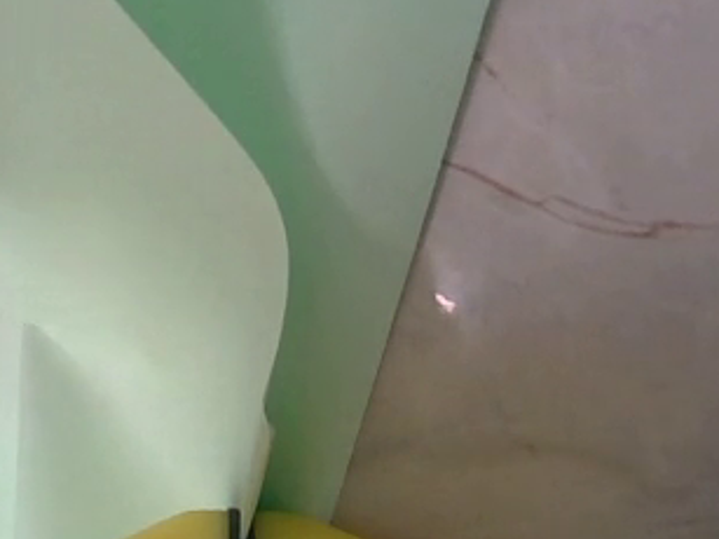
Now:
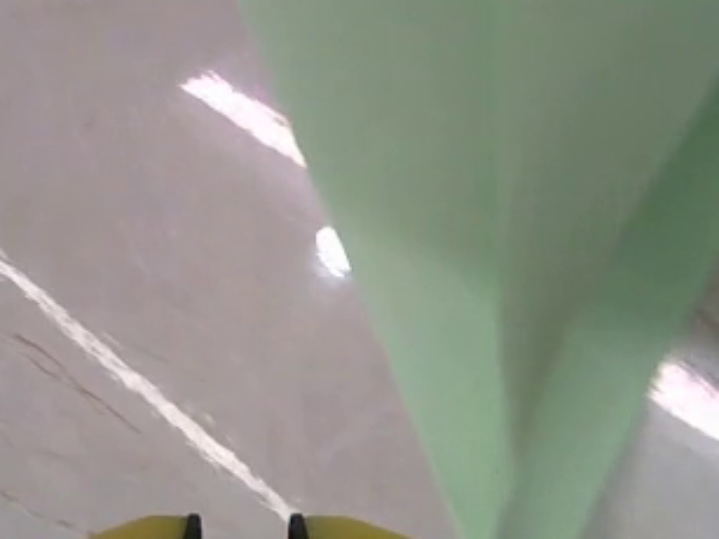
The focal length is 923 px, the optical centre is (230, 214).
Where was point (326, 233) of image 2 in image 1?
out of view
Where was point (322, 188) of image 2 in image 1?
out of view
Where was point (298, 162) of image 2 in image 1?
out of view
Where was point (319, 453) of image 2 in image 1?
out of view
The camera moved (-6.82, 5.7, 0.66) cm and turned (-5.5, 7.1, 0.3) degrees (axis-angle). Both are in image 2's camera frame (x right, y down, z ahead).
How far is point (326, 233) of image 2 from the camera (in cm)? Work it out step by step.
In image 1: out of view, so can't triangulate
Depth ≈ 13.4 cm
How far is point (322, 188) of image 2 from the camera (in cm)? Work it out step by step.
In image 1: out of view, so can't triangulate
Depth ≈ 13.3 cm
